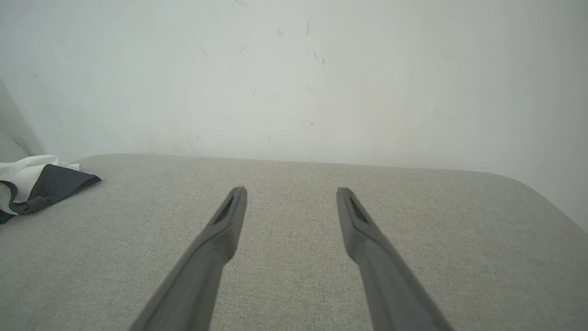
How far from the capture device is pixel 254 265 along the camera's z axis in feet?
0.833

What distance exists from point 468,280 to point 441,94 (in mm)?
406

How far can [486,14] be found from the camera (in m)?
0.404

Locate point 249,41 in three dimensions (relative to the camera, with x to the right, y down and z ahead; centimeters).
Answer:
(-9.9, -28.3, 51.8)

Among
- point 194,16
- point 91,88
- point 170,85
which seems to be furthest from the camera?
point 91,88

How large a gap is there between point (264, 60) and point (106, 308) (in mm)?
515

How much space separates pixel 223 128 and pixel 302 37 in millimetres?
324

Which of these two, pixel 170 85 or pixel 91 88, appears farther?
pixel 91 88

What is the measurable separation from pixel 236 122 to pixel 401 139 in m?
0.436

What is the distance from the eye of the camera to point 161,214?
0.334 meters

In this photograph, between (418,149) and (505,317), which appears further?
(418,149)

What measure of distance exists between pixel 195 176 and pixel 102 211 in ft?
0.497

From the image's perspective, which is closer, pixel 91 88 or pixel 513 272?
pixel 513 272

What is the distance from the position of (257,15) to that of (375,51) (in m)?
0.265

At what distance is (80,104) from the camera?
0.721 metres

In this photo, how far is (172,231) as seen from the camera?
30.4cm

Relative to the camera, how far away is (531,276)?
0.230 m

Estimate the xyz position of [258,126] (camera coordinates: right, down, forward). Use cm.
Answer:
(-9.2, -10.5, 62.6)

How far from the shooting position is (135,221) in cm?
32.4

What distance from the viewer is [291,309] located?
214 mm

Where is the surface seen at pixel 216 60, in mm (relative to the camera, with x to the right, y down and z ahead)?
(-188, -257, 557)

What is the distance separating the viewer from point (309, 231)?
0.293 metres

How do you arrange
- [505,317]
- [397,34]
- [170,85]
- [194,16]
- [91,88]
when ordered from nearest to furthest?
[505,317] < [397,34] < [194,16] < [170,85] < [91,88]
